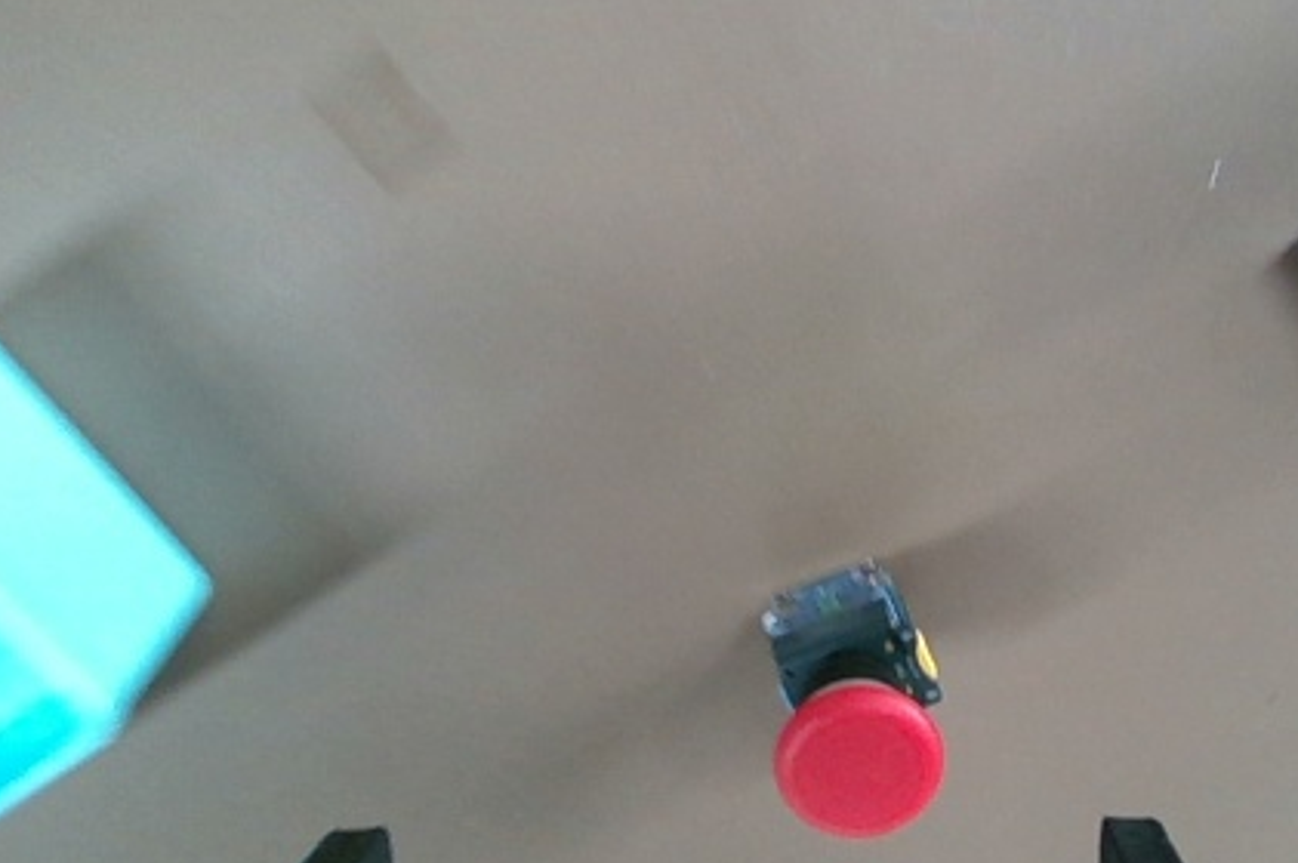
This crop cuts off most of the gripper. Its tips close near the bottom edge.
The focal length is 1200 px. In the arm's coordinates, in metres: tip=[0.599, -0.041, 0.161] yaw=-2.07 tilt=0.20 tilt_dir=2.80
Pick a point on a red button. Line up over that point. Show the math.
Red button: at (858, 753)
Spot straight below the gripper: (770, 452)
Offset right in the picture ≈ 0.019 m
Offset up in the picture ≈ -0.053 m
Picture right, in the arm's axes = (cos(yaw), sin(yaw)) = (cos(-2.07), sin(-2.07)) = (-0.479, -0.878)
Picture up, in the arm's axes = (-sin(yaw), cos(yaw)) = (0.878, -0.479)
Move = offset right · picture right + offset up · picture up = 0.019 · (-0.479, -0.878) + (-0.053) · (0.878, -0.479) = (-0.056, 0.009) m
Goal = tip + move = (0.599, -0.041) + (-0.056, 0.009) = (0.543, -0.032) m
Distance to move = √((-0.056)² + 0.009²) = 0.057 m
Lined up to begin with (within 0.02 m)? 0.057 ≥ 0.02, so no
